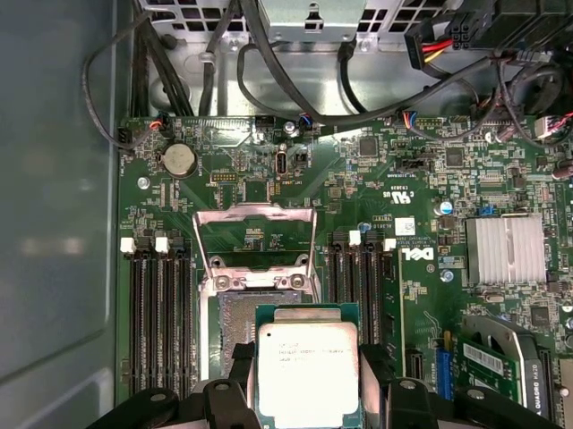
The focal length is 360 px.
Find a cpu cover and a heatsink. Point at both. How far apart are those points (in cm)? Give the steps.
Cpu cover: pixel (254, 211), depth ≈ 22.5 cm
Heatsink: pixel (506, 249), depth ≈ 22.0 cm
Gap in the image plane ≈ 16.0 cm
Depth gap = 22.5 - 22.0 = 0.5 cm
Straight-line distance = sqrt(gap in the image plane^2 + depth gap^2) = sqrt(16.0^2 + 0.5^2) = 16.0 cm
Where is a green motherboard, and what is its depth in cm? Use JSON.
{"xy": [358, 192], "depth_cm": 23.2}
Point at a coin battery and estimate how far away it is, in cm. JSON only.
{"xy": [177, 159], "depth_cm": 22.5}
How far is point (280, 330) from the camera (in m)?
0.142
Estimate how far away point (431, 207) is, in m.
0.233
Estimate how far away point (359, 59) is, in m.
0.254
